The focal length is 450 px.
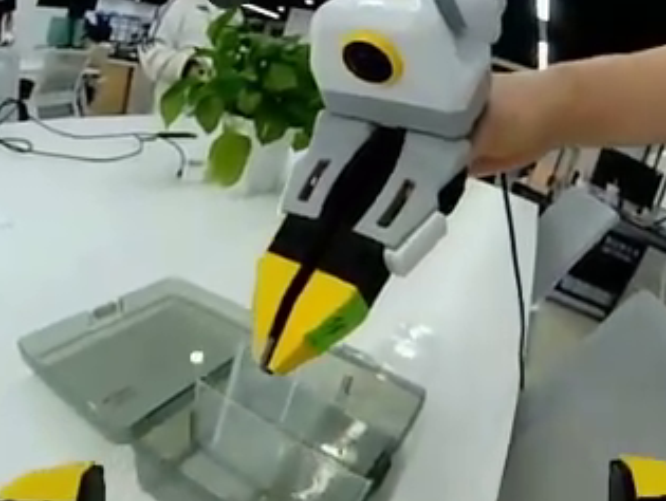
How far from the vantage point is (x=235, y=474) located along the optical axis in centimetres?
23.5

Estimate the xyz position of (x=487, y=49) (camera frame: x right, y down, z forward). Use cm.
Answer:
(6.6, -8.9, 17.3)

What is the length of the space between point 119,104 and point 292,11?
2.618m

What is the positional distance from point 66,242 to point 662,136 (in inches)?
22.11

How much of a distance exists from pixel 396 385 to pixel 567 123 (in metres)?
0.207

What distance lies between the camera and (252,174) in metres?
0.732

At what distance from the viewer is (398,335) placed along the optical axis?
447 mm

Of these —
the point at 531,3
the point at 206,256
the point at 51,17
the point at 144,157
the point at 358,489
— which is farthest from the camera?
the point at 531,3

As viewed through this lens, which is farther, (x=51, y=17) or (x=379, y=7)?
(x=51, y=17)

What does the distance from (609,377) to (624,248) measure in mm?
2800

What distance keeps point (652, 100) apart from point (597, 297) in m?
3.018

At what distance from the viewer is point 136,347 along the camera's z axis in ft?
0.923

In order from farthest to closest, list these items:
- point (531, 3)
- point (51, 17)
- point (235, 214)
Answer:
point (531, 3) → point (51, 17) → point (235, 214)

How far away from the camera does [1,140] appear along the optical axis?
699 mm

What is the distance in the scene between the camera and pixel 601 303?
8.870 ft

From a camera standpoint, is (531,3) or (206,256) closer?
(206,256)

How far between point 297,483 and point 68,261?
33.1cm

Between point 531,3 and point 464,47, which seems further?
point 531,3

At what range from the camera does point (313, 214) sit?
19.9cm

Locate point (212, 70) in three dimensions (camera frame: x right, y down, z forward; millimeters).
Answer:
(-207, -308, 700)

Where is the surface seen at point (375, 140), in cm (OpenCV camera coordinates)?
(2.0, -5.4, 21.3)

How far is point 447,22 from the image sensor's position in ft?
0.523

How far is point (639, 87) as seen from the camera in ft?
0.729
